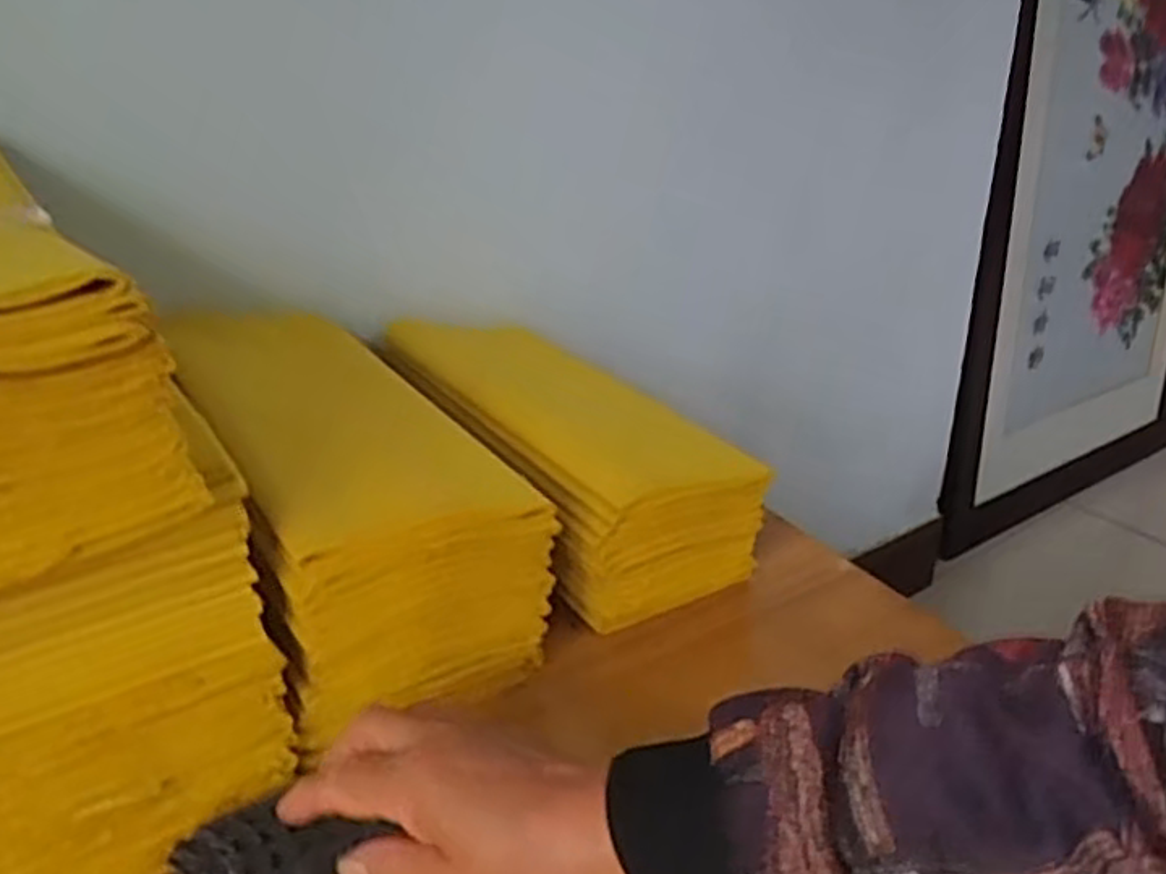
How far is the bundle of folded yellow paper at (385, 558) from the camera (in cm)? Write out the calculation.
Opposite edges: (178, 313), (323, 748)
Real size: about 26.8 cm
Size in the image = sqrt((323 - 178)^2 + (748 - 313)^2) = 459 px
Focal length: about 980 px
Distance = focal length * real size / size in the image = 980 * 26.8 / 459 = 57.2 cm
